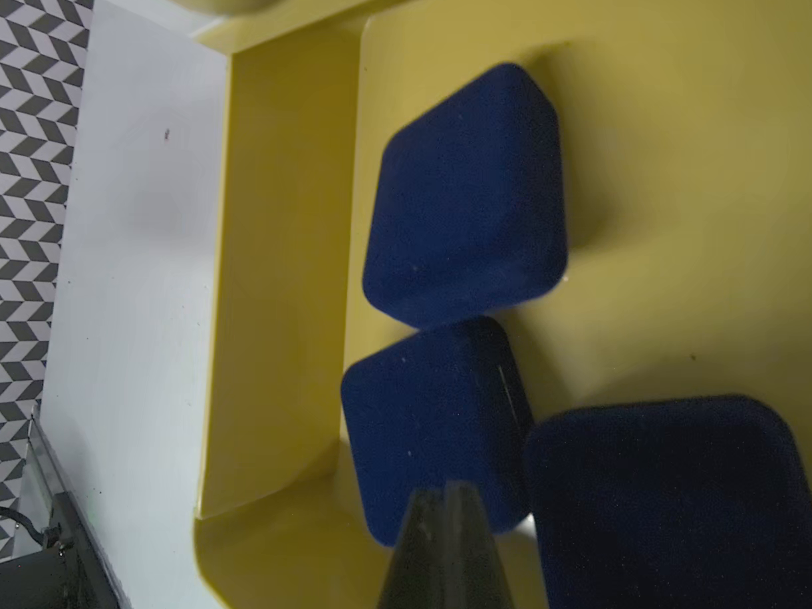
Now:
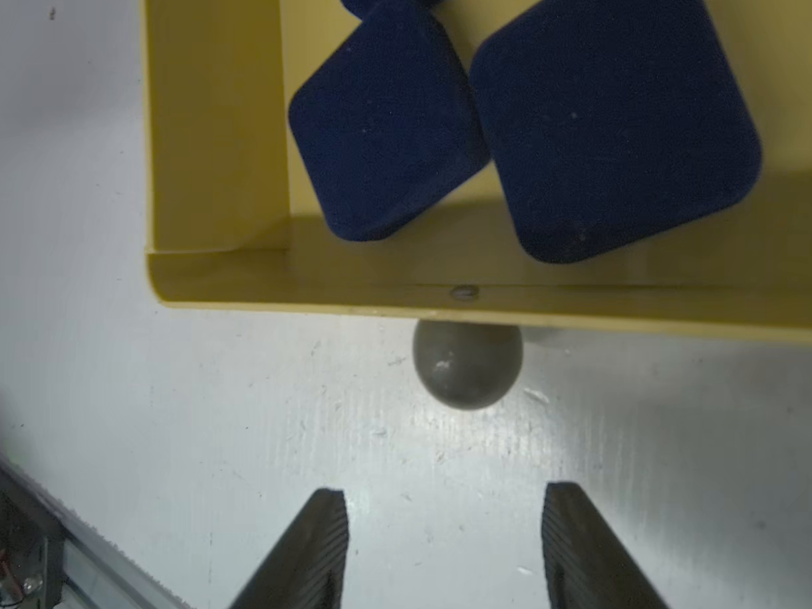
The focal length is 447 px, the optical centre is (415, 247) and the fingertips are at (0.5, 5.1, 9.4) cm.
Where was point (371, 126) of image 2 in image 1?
[416, 453]
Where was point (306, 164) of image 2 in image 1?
[352, 445]
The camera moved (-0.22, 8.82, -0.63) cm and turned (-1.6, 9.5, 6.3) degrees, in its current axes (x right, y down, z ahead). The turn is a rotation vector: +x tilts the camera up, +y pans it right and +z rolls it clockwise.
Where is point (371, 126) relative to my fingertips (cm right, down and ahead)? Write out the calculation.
In image 1: (416, 453)
Lens distortion: small
Corrected for the turn = (416, 453) rotated by (1.6, -9.5, -6.3) degrees = (364, 443)
Disparity in y = 443 − 126 = 317 px
Pixels from centre = 443 − 247 = 196 px
Depth = (focal length × move down − pixels from centre × move ahead) ÷ disparity = (447 × 8.82 − 196 × (-0.63)) ÷ 317 = (3942.54 − (-123.48)) ÷ 317 = 4066.02 ÷ 317 = 12.8 cm
Right of the camera ≈ -1.3 cm
Down from the camera ≈ -3.2 cm
From the fingertips = (right, down, depth) − fingertips = (-1.3, -3.2, 12.8) − (0.5, 5.1, 9.4) = (-1.8, -8.3, 3.4) cm
Between the fingers? no
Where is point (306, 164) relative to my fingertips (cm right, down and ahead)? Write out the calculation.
In image 1: (352, 445)
Lens distortion: small
Corrected for the turn = (352, 445) rotated by (1.6, -9.5, -6.3) degrees = (298, 447)
Disparity in y = 447 − 164 = 283 px
Pixels from centre = 447 − 247 = 200 px
Depth = (focal length × move down − pixels from centre × move ahead) ÷ disparity = (447 × 8.82 − 200 × (-0.63)) ÷ 283 = (3942.54 − (-126)) ÷ 283 = 4068.54 ÷ 283 = 14.4 cm
Right of the camera ≈ -3.5 cm
Down from the camera ≈ -2.5 cm
From the fingertips = (right, down, depth) − fingertips = (-3.5, -2.5, 14.4) − (0.5, 5.1, 9.4) = (-4.0, -7.6, 5.0) cm
Between the fingers? no
